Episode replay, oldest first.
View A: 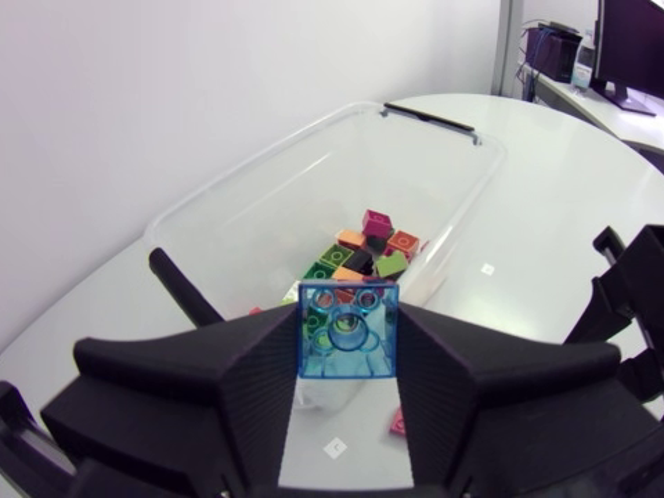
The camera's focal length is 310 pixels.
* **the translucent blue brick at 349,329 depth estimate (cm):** 10
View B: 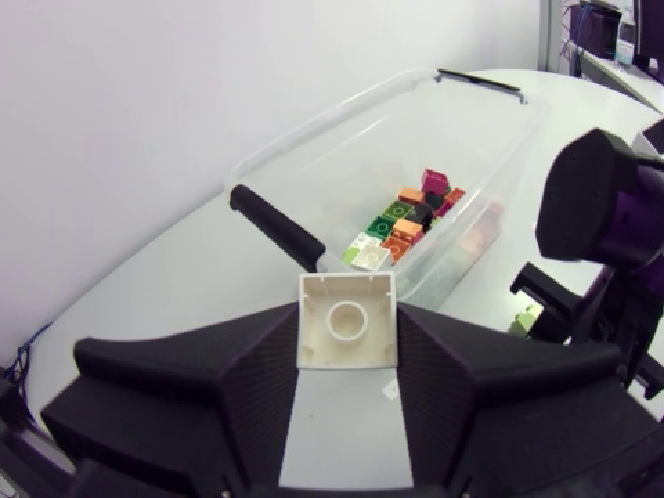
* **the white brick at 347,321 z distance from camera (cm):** 10
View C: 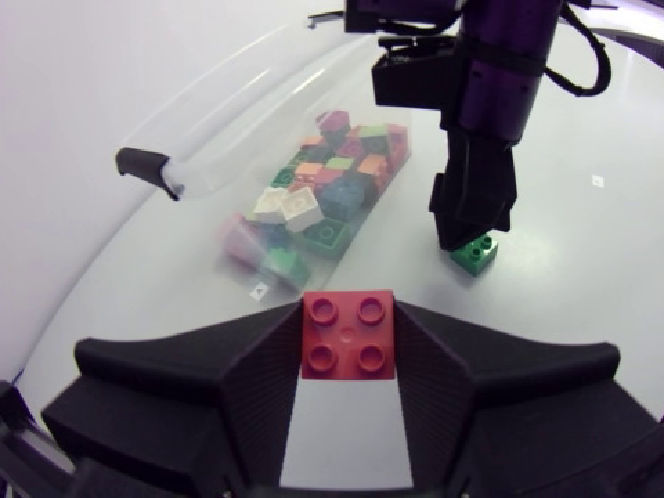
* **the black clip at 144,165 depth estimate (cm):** 16
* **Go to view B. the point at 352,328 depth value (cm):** 10
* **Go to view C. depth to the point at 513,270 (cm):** 24
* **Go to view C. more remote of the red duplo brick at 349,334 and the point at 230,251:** point at 230,251
